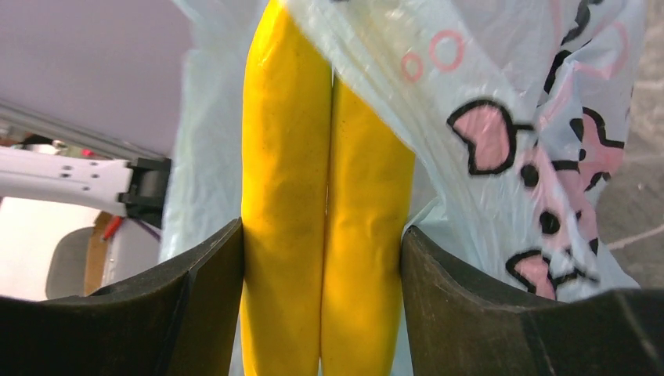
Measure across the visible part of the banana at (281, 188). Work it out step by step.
Physical span ≈ 3.2 cm
Edge pixels: (243, 187), (326, 190)
Span in the image = sqrt((326 - 243)^2 + (190 - 187)^2) = 83 px
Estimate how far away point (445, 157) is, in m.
0.12
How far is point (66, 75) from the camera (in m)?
0.61
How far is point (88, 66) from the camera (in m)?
0.61
